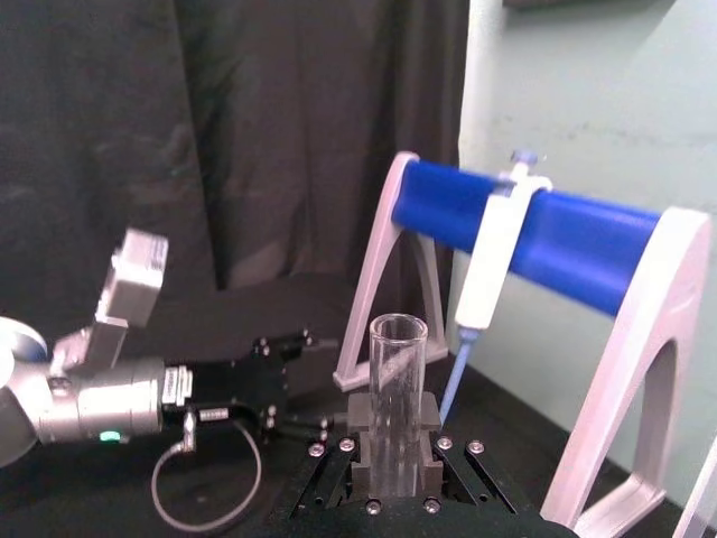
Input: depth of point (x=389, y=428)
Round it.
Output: It's roughly 14 centimeters from the lens.
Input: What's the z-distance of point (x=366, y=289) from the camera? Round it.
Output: Its depth is about 51 centimeters.
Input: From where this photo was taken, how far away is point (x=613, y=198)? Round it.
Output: 67 centimeters.
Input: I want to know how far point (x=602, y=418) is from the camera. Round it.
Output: 28 centimeters from the camera.
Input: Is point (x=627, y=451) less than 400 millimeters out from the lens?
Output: No
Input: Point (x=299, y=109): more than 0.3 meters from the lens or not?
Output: Yes
